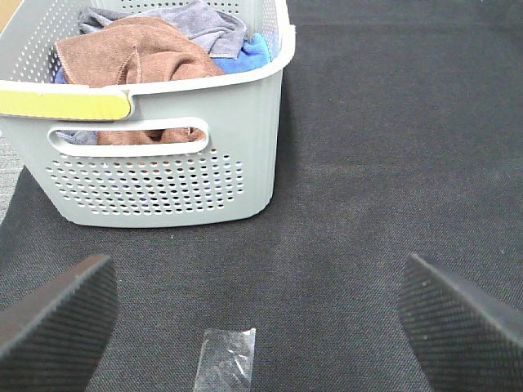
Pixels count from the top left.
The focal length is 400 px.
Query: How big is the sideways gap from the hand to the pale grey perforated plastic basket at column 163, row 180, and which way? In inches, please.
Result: Left: 3.2in.
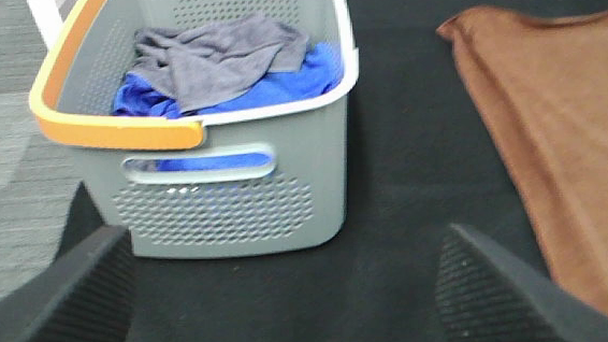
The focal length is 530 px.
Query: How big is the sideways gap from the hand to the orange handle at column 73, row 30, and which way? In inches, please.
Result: Left: 7.7in.
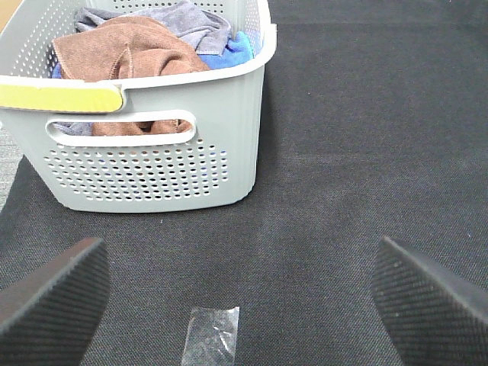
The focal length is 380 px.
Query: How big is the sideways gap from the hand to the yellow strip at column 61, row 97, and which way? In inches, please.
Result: Left: 5.1in.
